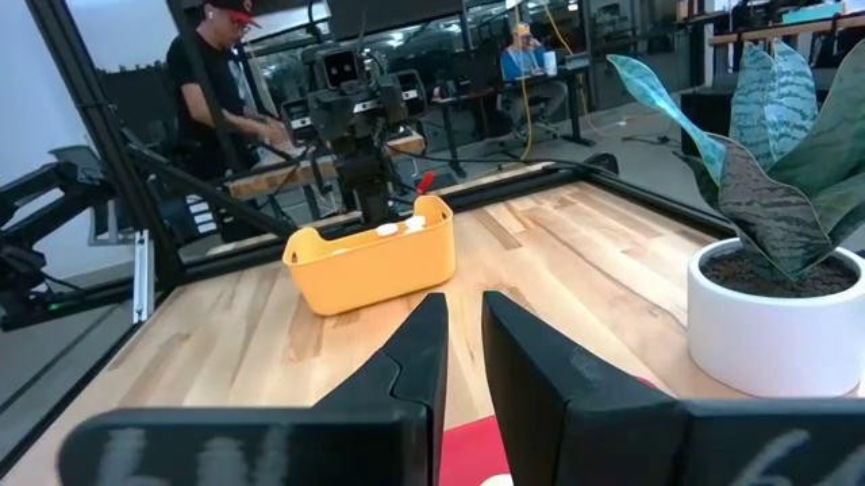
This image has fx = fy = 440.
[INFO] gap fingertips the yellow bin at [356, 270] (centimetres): 39
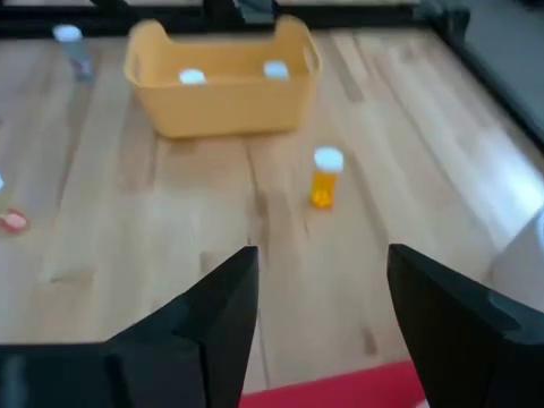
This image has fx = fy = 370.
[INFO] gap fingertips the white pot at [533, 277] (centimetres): 24
